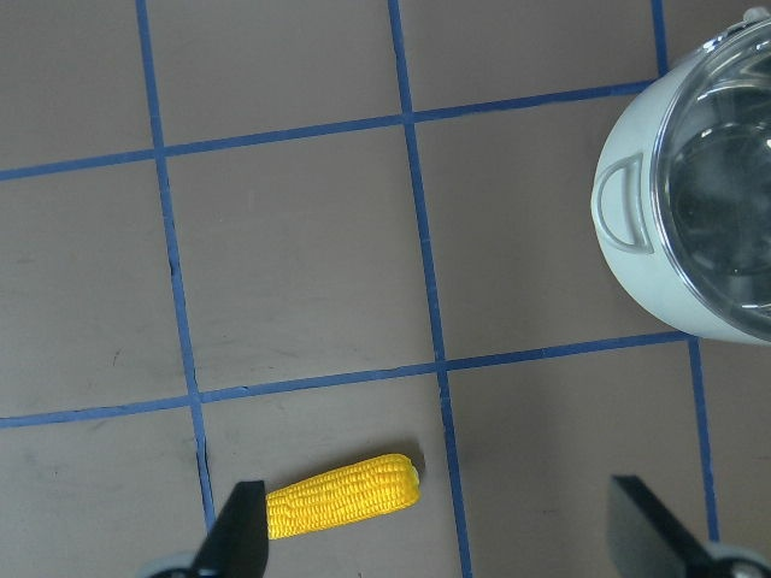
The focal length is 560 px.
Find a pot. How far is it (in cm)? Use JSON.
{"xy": [639, 266], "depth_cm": 44.5}
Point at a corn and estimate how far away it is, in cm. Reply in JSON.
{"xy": [343, 496], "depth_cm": 49.4}
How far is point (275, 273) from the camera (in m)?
0.536
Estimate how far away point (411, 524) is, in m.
0.540
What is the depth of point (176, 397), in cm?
54.1
